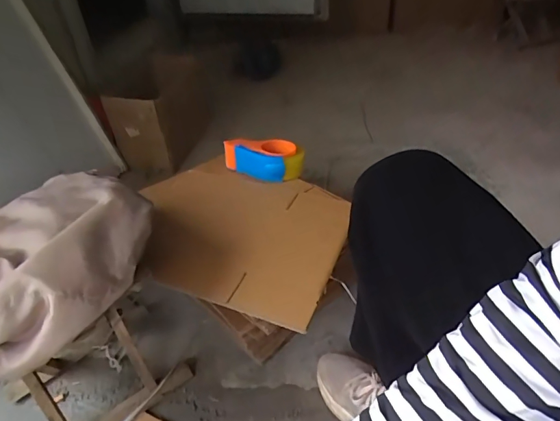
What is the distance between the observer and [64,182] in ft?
2.137

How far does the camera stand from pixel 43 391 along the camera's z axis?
651 millimetres

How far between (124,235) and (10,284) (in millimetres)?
134

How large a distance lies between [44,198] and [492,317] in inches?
23.28

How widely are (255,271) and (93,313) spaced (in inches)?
9.80

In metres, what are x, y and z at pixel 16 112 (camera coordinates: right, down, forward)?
(-0.637, -0.236, 1.007)

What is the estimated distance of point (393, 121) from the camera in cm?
173.4

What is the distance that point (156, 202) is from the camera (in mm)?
821

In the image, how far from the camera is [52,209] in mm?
561

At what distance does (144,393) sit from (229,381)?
14.7 centimetres

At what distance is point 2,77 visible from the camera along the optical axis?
0.896 m

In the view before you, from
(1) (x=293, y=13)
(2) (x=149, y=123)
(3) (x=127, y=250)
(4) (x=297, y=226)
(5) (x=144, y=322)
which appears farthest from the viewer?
(1) (x=293, y=13)

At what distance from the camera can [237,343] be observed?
2.609ft

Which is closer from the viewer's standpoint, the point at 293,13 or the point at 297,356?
the point at 297,356

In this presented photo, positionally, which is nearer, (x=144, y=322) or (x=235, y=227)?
(x=235, y=227)

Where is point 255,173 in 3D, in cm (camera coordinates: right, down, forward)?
(-5.0, -7.7, 86.3)

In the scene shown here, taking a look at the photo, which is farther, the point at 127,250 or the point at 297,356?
the point at 297,356

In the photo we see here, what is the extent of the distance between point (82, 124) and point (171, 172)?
1.011ft

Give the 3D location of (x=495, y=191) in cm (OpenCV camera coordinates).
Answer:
(57.5, -5.0, 110.8)

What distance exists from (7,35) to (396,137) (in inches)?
52.95

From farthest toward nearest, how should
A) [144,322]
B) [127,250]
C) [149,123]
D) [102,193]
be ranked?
[149,123] → [144,322] → [102,193] → [127,250]

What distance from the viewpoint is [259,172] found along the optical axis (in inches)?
33.74

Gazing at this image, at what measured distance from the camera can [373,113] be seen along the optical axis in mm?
1671
